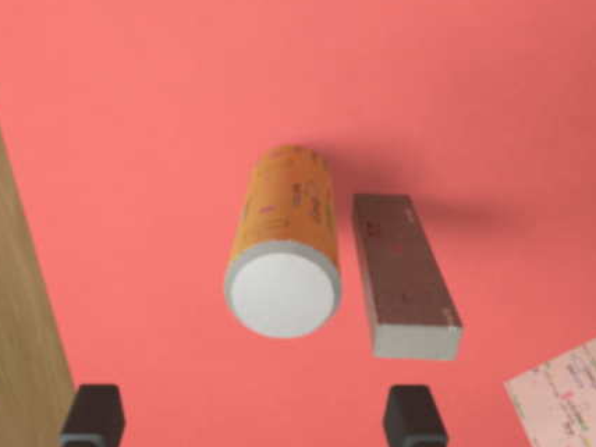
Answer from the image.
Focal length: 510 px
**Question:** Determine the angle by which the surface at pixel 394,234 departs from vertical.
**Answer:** 0°

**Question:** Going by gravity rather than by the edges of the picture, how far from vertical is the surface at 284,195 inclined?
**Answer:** 0°

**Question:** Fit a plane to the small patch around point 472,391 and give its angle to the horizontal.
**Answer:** 0°

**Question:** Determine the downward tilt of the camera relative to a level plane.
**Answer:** 63°

